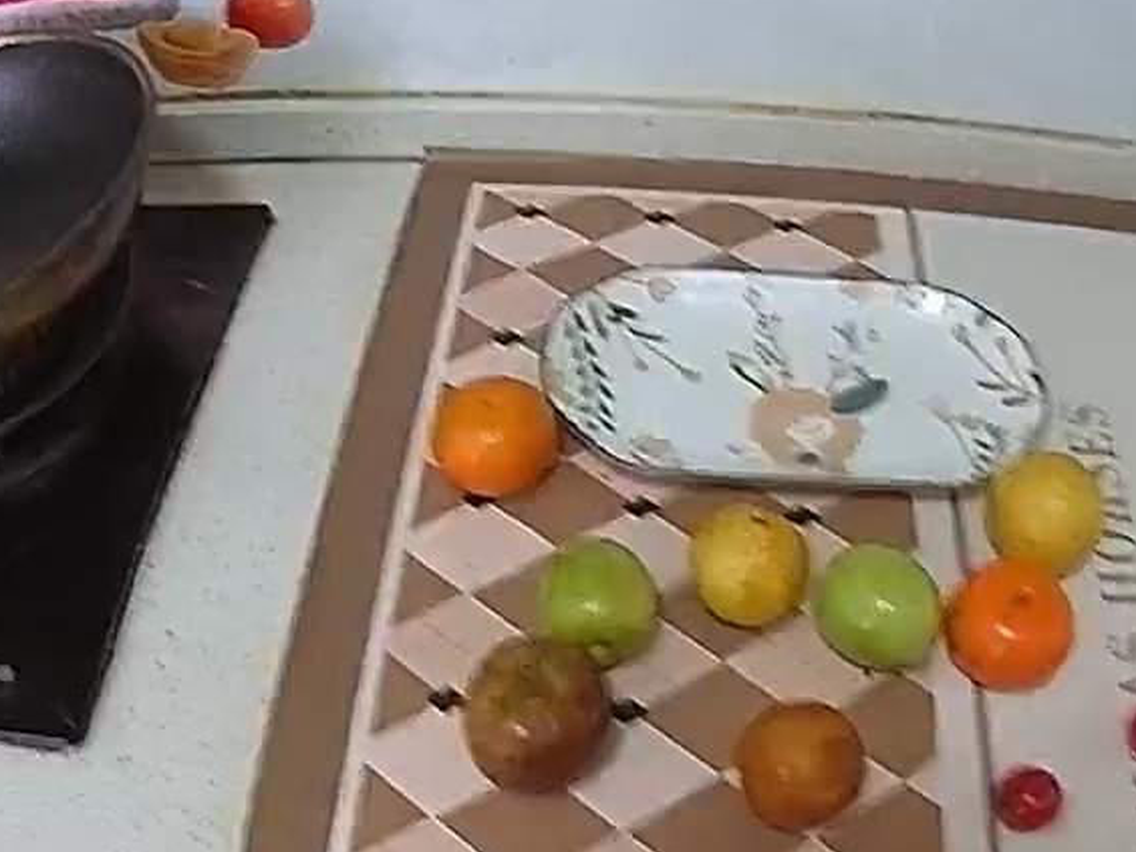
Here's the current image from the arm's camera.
<question>With scissors working up from the picture's bottom, which of the green apple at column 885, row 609 or the brown fruit at column 794, row 764 do they reach first?</question>
<answer>the brown fruit</answer>
<question>Viewed upside down, would the green apple look lower in the photo than the brown fruit at column 794, row 764?</question>
<answer>yes</answer>
<question>Laying a cloth over one half of the frame, left or right, which half leaves the green apple uncovered?</question>
<answer>left</answer>
<question>Should the camera pan right to bring the orange at column 1008, row 627 to the centre of the shot?</question>
<answer>yes</answer>
<question>To photograph it on a seamless paper sweep, which of the oval plate at column 683, row 373 or the brown fruit at column 794, row 764 would need the shorter sheet?</question>
<answer>the brown fruit</answer>
<question>With the oval plate at column 683, row 373 in the right hand and the green apple in the left, each pinched across its width, which hand has the smaller gap between its fingers, left arm or right arm?</question>
<answer>left arm</answer>
